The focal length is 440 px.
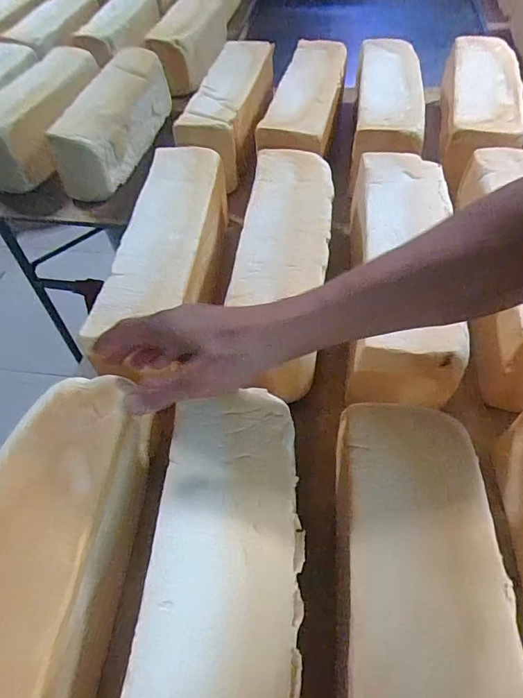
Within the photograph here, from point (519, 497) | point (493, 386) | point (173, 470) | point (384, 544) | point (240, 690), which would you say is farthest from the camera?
point (493, 386)

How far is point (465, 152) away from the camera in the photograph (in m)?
0.617

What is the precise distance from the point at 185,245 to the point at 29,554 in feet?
1.076

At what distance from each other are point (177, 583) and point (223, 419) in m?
0.121

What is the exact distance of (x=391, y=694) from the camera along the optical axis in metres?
0.246

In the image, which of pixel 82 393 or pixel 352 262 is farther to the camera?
pixel 352 262

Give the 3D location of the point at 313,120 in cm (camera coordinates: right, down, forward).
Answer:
(8.2, -36.5, 70.0)

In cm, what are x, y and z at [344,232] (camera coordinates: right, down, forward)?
(12.5, -17.5, 66.2)

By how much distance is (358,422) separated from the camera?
1.134 ft

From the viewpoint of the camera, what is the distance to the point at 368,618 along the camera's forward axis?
10.55 inches

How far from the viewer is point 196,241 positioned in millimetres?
494

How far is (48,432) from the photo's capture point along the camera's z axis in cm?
36.1

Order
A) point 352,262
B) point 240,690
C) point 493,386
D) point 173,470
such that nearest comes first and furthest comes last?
point 240,690 → point 173,470 → point 493,386 → point 352,262

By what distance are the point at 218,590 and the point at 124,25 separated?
1326 mm

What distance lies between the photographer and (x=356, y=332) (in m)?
0.319

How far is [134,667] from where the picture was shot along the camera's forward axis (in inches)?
10.23

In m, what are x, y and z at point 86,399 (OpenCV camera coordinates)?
(-0.152, 0.044, 0.380)

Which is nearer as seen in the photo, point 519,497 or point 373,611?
point 373,611

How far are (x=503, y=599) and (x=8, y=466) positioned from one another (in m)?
0.358

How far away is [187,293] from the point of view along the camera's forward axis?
45.5cm

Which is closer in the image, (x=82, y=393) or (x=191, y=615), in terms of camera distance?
(x=191, y=615)

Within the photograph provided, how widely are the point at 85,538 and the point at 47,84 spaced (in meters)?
0.941

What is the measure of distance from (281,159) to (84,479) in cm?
45.6
